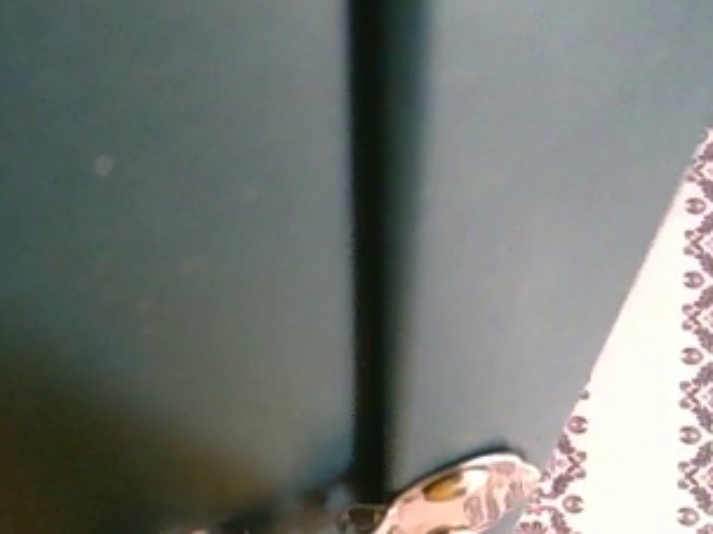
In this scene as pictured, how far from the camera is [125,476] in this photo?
0.07 metres

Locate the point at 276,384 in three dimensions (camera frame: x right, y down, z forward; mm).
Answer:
(-6, 9, 69)

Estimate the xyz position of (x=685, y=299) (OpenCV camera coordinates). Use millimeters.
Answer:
(246, 27, 738)

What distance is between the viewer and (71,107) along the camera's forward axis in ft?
0.15

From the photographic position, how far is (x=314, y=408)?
0.241 ft

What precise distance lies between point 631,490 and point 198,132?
69.5 centimetres

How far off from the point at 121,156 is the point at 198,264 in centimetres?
1.0

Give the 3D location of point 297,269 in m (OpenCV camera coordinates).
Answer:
(-0.004, 0.000, 0.062)

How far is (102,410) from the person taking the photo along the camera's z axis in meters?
0.06

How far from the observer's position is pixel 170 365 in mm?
63

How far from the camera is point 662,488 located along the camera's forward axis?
691 mm

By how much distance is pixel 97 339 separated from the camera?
0.191 ft

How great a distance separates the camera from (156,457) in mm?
68

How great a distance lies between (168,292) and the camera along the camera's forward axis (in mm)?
58
